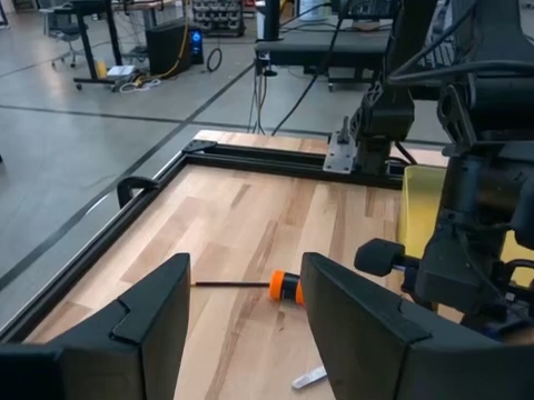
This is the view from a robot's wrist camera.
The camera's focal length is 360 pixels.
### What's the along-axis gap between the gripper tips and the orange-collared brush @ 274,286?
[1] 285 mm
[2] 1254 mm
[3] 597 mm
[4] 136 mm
1

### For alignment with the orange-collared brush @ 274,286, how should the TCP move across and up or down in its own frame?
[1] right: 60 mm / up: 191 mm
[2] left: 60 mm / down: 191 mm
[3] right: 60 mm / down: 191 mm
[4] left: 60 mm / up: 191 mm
3

